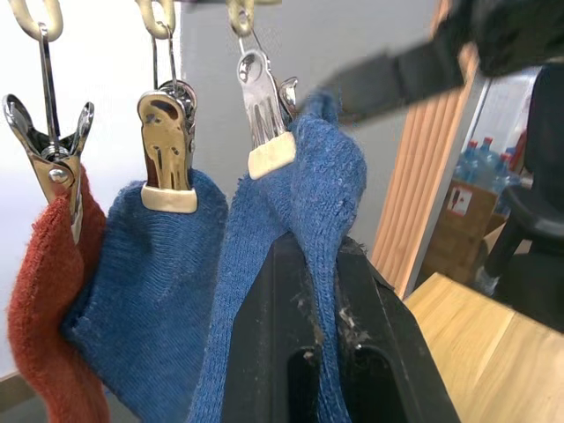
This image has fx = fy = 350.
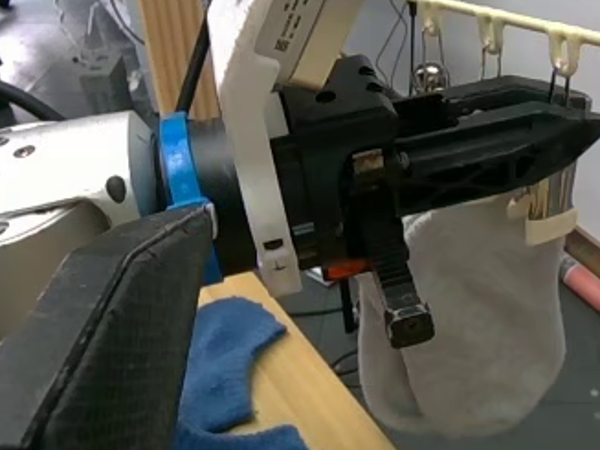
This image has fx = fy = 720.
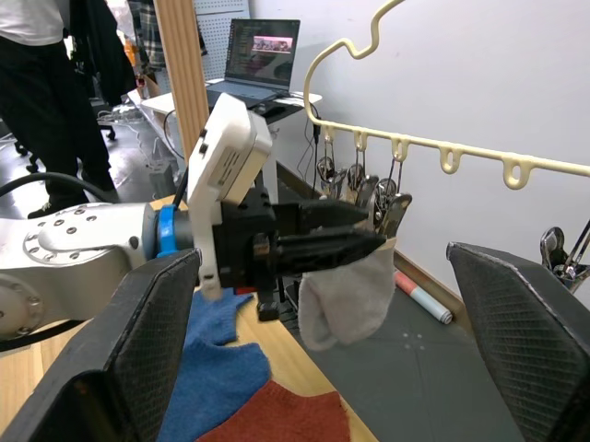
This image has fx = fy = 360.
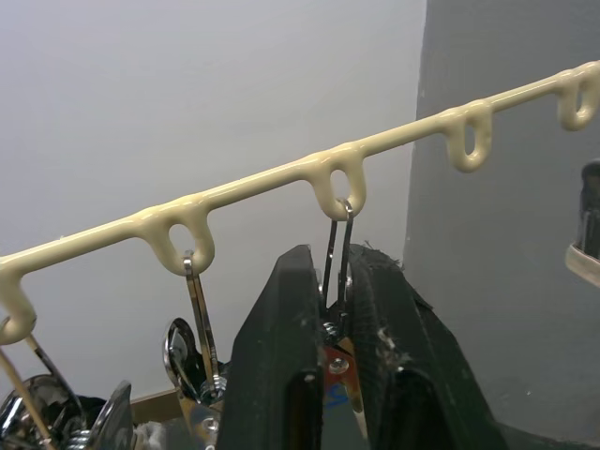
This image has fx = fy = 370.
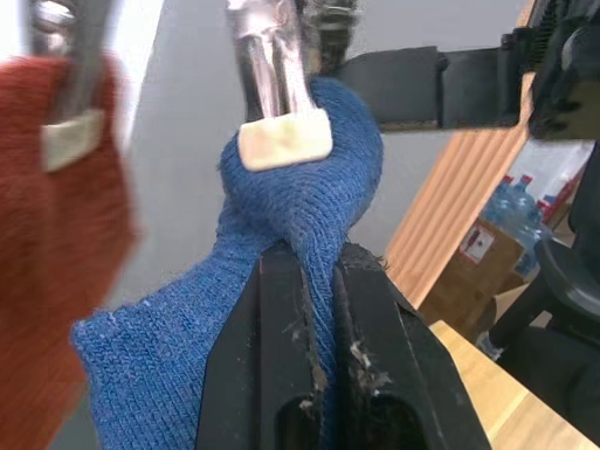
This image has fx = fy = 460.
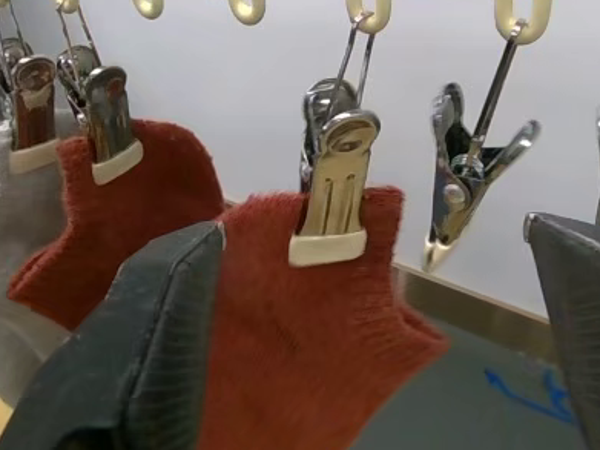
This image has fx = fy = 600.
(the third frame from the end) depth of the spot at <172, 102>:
70.6 cm.
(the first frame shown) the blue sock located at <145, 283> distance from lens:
14.2 cm.
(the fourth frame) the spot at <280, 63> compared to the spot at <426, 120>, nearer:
The spot at <426, 120>.
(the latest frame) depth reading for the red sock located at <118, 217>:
23.0 cm.
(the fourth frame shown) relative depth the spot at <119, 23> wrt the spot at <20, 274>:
53.6 cm.
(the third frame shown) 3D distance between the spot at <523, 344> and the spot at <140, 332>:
7.5 cm.
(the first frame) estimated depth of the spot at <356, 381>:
6.1 cm.
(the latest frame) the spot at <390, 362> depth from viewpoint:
20.7 cm.
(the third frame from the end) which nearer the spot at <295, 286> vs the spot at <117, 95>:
The spot at <295, 286>.
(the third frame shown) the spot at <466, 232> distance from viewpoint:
101.6 cm.
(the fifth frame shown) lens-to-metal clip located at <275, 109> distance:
11.7 cm.
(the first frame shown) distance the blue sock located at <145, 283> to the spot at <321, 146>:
9.8 cm.
